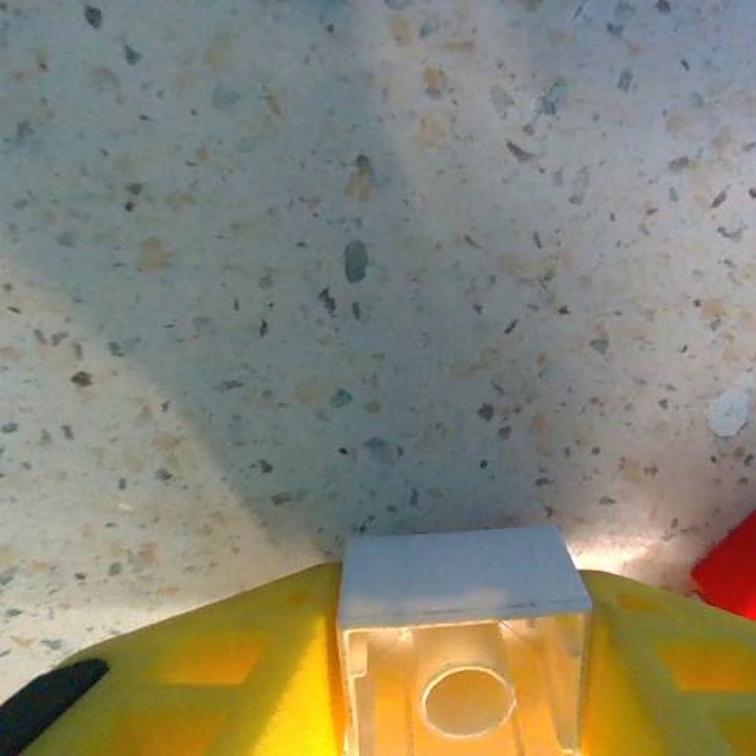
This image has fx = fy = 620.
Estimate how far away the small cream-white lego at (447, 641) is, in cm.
8.0
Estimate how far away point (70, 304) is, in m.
0.081
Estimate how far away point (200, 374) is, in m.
0.086
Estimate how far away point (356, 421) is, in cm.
9.1
